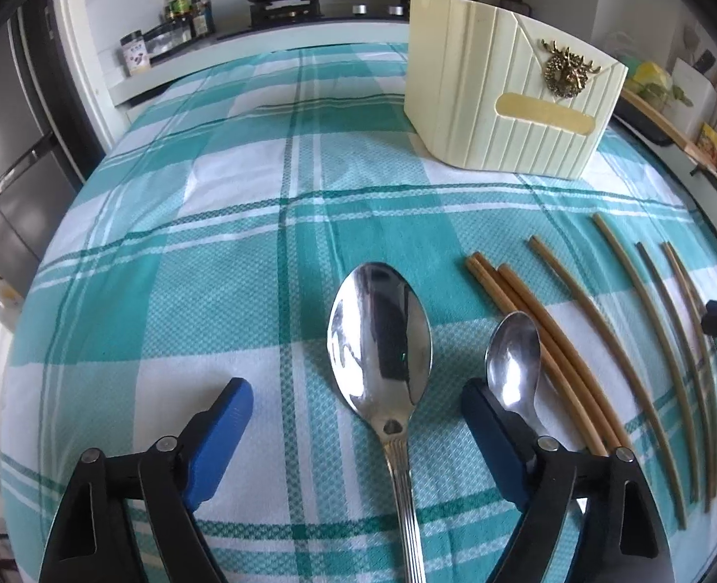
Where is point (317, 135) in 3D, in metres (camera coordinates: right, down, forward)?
(-0.034, -0.130, 0.223)

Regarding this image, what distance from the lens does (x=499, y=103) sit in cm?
15.1

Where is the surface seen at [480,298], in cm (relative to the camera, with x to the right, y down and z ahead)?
(5.9, 0.3, 13.8)

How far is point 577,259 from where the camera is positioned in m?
0.153

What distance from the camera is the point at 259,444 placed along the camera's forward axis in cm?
10.2

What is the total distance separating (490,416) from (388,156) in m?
0.185

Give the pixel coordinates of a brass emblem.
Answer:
[566, 73]

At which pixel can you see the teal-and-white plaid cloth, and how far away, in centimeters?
(213,253), 15.5 centimeters

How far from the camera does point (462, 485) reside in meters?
0.092

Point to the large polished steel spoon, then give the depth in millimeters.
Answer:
(381, 340), 110 millimeters

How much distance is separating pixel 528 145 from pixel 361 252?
0.155m

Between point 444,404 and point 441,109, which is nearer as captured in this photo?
point 444,404

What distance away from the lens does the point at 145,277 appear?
14.7 centimetres

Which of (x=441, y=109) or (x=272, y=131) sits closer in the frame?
(x=441, y=109)

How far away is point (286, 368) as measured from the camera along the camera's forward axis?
0.120m

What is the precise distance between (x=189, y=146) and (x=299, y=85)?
163 mm

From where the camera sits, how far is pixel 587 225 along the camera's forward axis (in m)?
0.172

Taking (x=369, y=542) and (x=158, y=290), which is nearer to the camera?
(x=369, y=542)

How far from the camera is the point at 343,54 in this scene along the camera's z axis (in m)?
0.400

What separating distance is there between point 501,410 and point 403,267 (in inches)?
3.30
